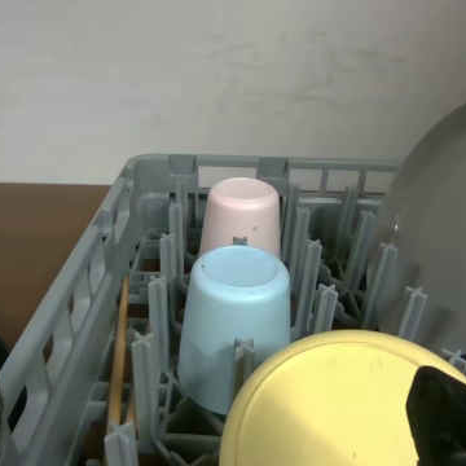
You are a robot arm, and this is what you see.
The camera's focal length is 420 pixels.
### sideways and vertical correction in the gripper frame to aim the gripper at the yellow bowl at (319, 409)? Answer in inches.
right 2.1; down 3.0

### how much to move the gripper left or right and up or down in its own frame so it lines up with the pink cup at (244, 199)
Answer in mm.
right 35; down 45

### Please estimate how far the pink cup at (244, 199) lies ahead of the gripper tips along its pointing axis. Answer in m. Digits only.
0.242

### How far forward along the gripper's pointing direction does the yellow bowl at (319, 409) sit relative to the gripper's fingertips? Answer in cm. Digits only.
6.2

